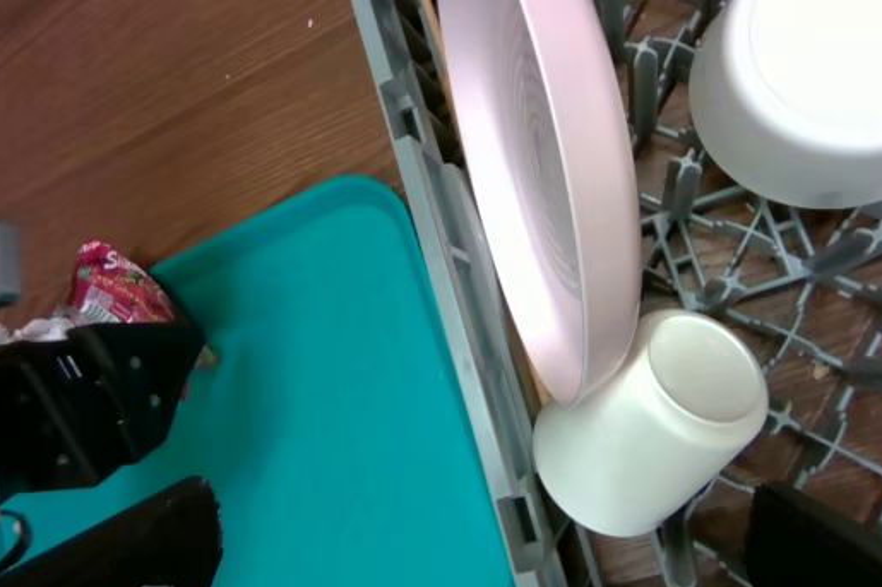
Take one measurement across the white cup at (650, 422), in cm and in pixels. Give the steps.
Real size: about 9.4 cm
Opposite edges: (561, 507), (739, 339)
Apparent size = sqrt((739 - 561)^2 + (507 - 339)^2) = 245 px
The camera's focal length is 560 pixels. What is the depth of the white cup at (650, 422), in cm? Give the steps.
Depth = focal length * real size / apparent size = 560 * 9.4 / 245 = 21.5 cm
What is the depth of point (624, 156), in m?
0.135
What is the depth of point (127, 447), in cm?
25.1
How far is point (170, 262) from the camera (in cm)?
39.2
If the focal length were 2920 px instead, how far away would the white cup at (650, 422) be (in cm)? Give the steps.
Depth = focal length * real size / apparent size = 2920 * 9.4 / 245 = 112.0 cm
